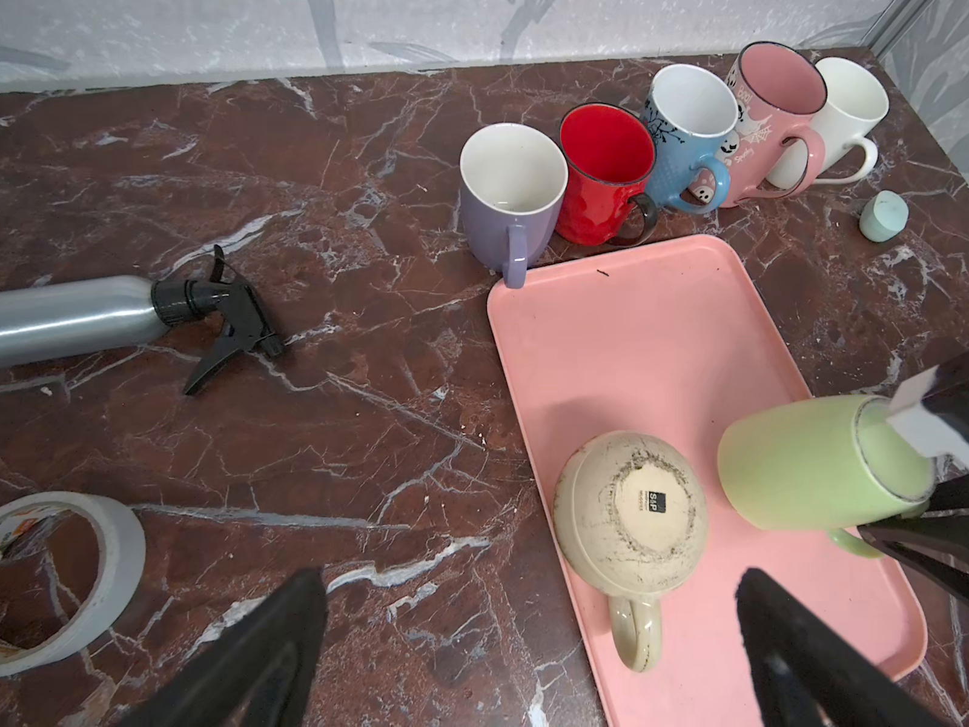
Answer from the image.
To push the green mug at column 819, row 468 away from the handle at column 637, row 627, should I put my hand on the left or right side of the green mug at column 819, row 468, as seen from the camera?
Left

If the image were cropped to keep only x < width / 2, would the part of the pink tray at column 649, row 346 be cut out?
Yes

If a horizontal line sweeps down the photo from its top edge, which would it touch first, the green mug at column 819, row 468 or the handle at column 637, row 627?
The green mug

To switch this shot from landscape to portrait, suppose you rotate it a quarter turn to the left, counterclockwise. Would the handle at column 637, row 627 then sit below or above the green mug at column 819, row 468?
Below

